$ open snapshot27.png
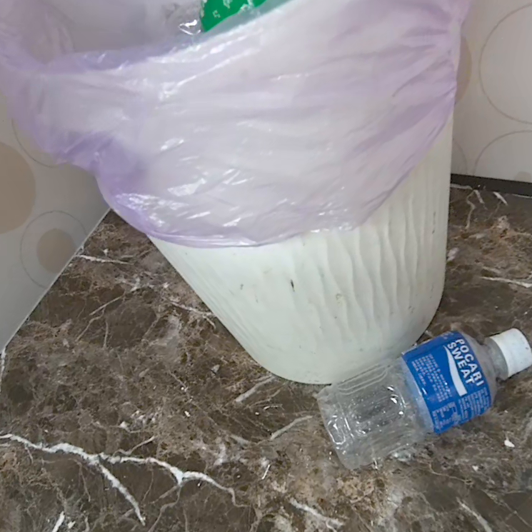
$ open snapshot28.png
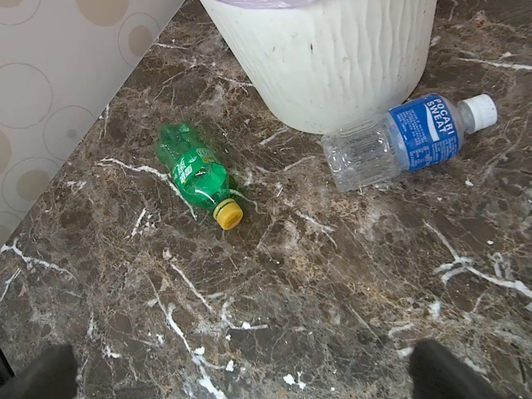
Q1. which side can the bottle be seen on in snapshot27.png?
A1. Right.

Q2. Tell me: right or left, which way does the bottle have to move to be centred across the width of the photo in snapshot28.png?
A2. Left.

